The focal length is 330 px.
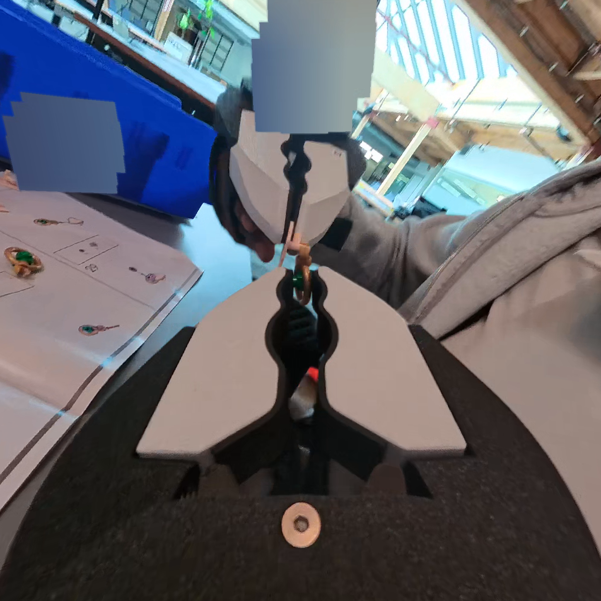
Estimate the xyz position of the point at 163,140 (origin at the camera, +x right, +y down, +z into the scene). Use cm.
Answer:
(-13.1, -15.4, 31.6)

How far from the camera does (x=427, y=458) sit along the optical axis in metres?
0.06

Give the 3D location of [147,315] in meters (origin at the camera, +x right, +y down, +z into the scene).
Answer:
(-0.106, 0.010, 0.230)

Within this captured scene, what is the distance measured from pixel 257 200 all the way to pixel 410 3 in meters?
6.41

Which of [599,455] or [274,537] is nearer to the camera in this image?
[274,537]

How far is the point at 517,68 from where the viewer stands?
3.68 m

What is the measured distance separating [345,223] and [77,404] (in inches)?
7.76

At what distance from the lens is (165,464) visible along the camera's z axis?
6.3 cm

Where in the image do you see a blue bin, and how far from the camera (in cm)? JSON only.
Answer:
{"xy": [46, 76], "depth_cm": 24.9}

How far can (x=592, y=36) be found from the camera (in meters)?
3.28

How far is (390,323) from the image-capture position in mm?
96

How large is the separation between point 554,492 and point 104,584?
70 mm

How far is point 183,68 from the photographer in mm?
2024

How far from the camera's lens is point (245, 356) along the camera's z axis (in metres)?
0.09

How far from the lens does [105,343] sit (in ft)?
0.62

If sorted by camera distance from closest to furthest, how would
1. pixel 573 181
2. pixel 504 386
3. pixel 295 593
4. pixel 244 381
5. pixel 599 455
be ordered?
1. pixel 295 593
2. pixel 244 381
3. pixel 599 455
4. pixel 504 386
5. pixel 573 181

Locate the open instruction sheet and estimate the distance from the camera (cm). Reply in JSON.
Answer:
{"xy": [84, 309], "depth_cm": 20.3}

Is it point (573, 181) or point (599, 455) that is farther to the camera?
point (573, 181)

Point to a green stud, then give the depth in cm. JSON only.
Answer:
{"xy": [25, 258], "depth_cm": 20.2}

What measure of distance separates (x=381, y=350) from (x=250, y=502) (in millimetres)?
48
